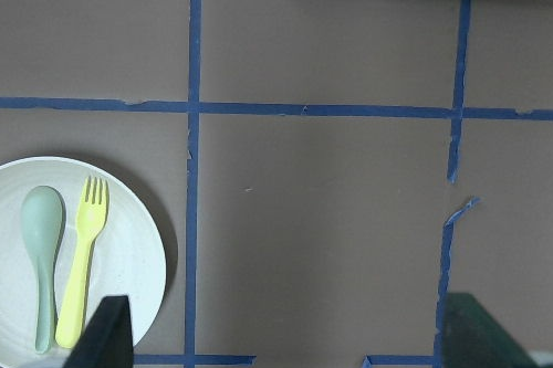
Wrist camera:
<question>Left or right of the gripper: the fork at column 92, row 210?</question>
<answer>left</answer>
<question>From where this photo was taken, how far away is the fork (cm)? A rough figure will do.</question>
<answer>46</answer>
